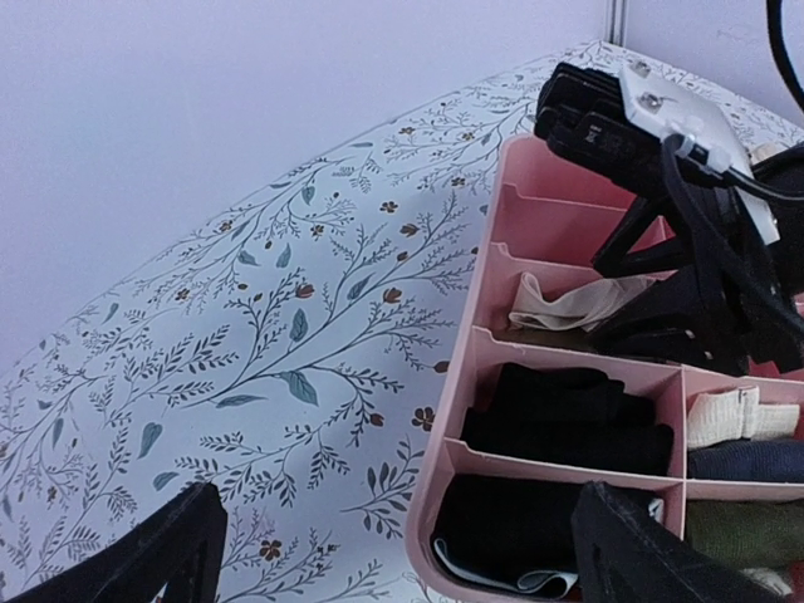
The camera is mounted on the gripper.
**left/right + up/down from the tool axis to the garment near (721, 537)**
14.8 cm right / 7.1 cm down

